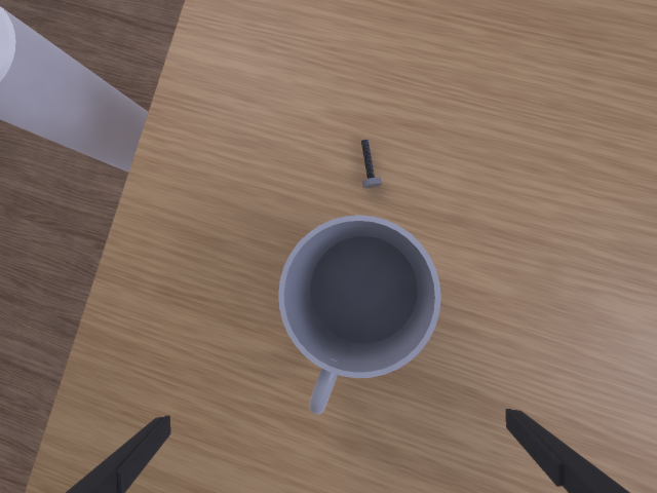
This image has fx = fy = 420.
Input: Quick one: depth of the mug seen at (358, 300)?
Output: 12.6 inches
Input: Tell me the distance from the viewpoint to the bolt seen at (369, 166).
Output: 12.6 inches
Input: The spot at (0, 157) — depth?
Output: 53.9 inches
